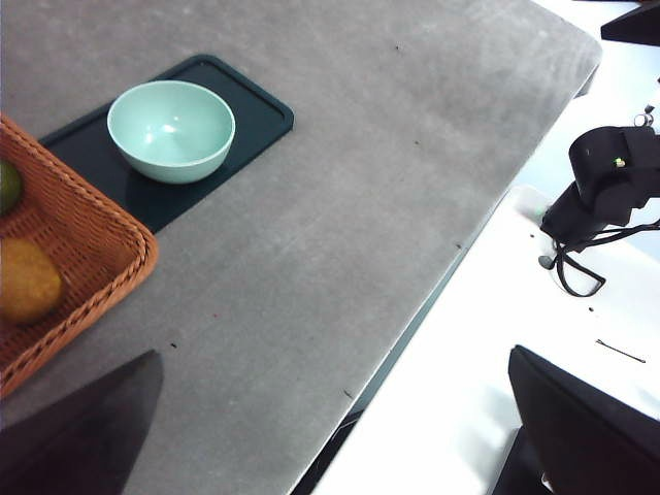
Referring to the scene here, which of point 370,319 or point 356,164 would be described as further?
point 356,164

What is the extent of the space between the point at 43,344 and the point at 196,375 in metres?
0.117

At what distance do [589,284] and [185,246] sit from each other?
44.4 cm

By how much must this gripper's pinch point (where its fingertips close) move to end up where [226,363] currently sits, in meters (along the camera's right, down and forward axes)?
(-0.098, 0.071, 0.286)

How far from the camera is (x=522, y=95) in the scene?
2.362ft

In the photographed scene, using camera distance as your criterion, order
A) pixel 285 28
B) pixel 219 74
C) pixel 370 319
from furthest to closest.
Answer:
pixel 285 28, pixel 219 74, pixel 370 319

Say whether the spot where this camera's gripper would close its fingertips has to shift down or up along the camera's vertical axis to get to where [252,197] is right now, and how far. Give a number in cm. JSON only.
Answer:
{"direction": "up", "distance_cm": 8.6}

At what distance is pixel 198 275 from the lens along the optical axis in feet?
1.475

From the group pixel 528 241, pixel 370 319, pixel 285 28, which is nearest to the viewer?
pixel 370 319

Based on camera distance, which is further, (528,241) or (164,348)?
(528,241)

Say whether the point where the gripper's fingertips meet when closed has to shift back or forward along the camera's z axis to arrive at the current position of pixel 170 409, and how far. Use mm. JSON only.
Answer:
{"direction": "forward", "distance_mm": 257}

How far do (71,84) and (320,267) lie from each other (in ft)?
1.209

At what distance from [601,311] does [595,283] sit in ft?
0.120

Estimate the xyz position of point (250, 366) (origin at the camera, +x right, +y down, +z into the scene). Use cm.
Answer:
(-7.7, 10.4, 41.1)

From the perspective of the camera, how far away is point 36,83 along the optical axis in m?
0.539

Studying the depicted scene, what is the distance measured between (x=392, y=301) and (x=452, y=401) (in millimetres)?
109

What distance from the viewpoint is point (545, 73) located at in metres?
0.766

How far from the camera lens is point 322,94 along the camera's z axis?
2.065 ft

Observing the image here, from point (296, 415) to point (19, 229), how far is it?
30.2 centimetres

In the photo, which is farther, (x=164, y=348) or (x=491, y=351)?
(x=491, y=351)

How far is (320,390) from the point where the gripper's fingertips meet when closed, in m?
0.305

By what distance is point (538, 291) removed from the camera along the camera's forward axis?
1.698ft

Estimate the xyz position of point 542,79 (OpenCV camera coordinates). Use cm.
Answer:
(32.9, -27.0, 75.5)

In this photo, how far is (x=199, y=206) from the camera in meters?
0.494

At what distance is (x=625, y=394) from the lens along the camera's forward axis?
0.465 m

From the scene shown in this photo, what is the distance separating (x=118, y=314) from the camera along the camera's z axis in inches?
16.29

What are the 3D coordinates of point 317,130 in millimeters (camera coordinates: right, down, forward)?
(-26, -149, 591)
